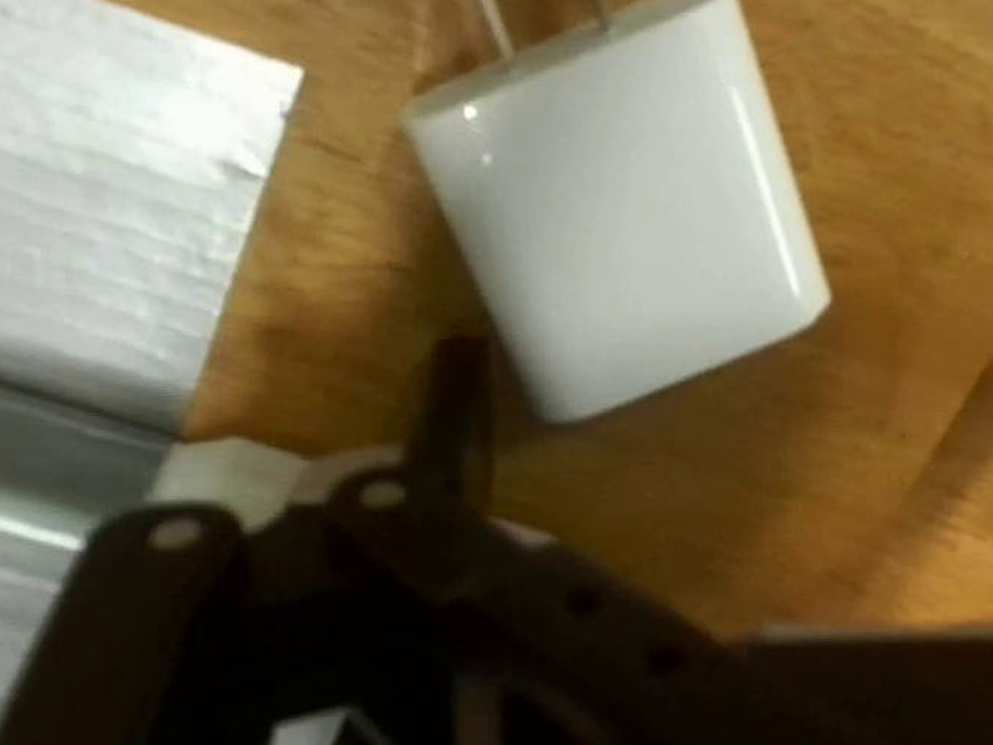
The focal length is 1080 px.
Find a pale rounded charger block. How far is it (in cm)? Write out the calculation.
Location: (596, 145)
Opposite edges: (472, 270), (781, 141)
Apparent size = sqrt((781 - 472)**2 + (270 - 141)**2) = 335 px
Actual size ~ 4.2 cm
Distance from the camera = focal length * actual size / apparent size = 1080 * 4.2 / 335 = 13.5 cm
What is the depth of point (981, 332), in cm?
17.6
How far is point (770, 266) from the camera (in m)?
0.140
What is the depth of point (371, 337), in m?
0.159
